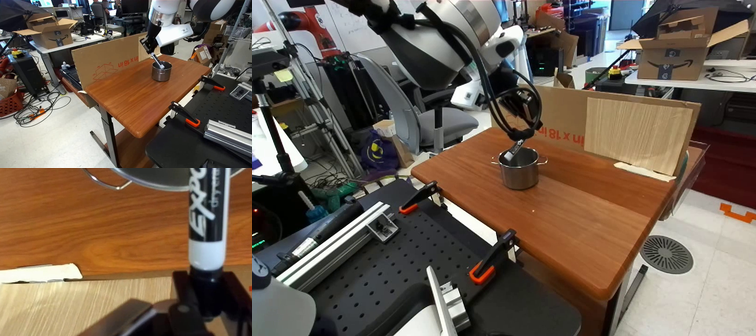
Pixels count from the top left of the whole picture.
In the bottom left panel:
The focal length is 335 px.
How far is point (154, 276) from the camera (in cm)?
35.5
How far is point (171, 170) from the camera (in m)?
0.186
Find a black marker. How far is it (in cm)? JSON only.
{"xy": [207, 196], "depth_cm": 13.9}
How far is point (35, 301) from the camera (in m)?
0.383
